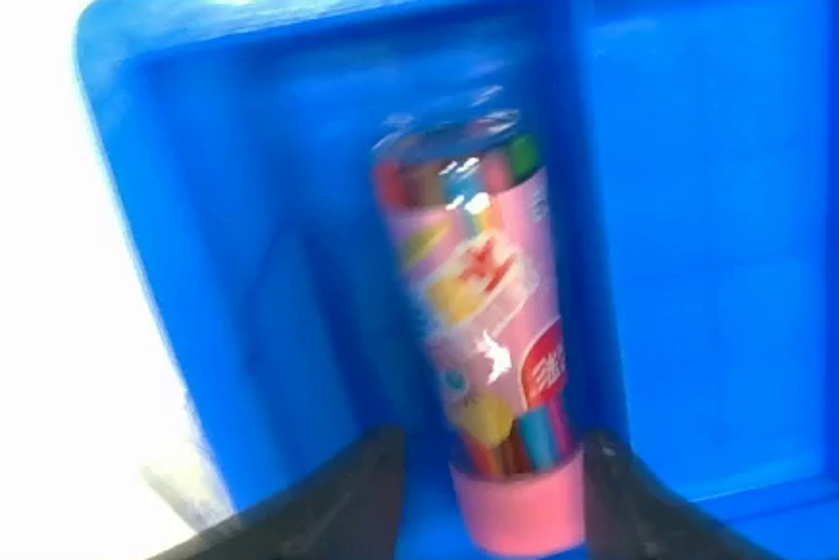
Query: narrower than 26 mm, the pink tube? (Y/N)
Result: N
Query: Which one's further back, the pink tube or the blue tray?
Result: the pink tube
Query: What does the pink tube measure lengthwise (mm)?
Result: roughly 128 mm
